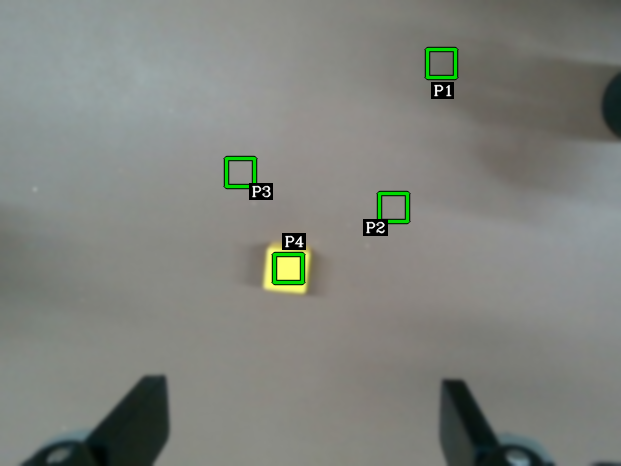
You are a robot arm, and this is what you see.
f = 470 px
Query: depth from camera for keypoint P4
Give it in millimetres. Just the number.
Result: 534
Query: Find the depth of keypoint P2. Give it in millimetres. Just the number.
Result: 580
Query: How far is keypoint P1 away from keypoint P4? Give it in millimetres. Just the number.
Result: 312
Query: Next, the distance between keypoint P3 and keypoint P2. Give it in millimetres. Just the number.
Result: 194
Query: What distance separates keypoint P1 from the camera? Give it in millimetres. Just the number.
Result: 558
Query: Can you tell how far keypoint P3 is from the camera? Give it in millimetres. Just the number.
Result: 578
